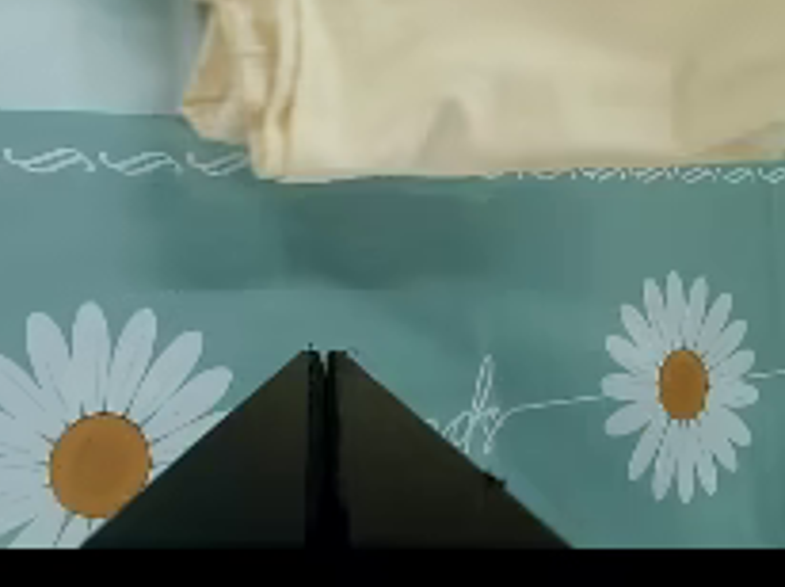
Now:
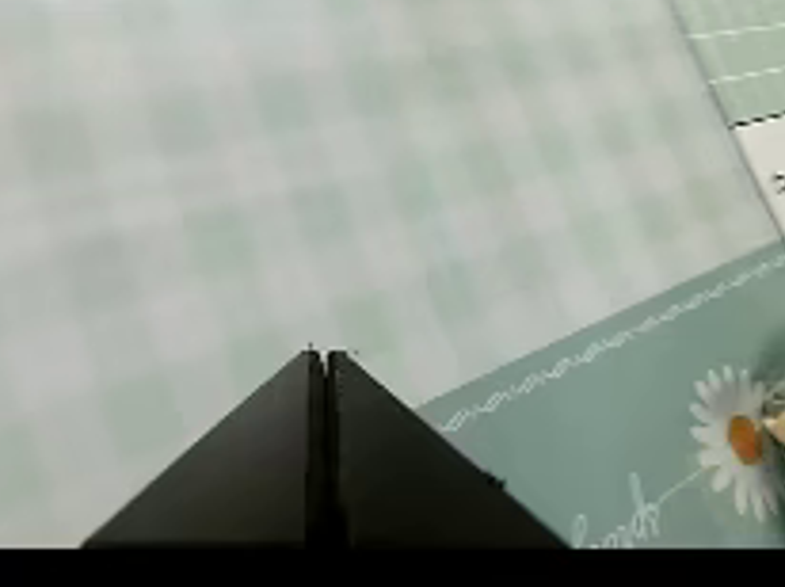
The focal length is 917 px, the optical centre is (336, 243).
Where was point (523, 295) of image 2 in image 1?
out of view
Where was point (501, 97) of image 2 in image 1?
out of view
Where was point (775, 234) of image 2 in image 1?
out of view
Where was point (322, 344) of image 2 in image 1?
[630, 30]
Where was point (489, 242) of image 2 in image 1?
out of view
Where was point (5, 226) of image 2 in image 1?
out of view
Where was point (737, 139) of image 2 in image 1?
out of view
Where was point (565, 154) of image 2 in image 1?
out of view
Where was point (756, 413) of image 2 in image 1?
out of view
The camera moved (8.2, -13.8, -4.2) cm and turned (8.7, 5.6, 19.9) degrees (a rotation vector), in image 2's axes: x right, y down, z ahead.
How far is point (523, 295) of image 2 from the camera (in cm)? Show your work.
In image 1: out of view, so can't triangulate
Depth: about 64.8 cm
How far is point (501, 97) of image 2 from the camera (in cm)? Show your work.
In image 1: out of view, so can't triangulate
Depth: about 70.0 cm
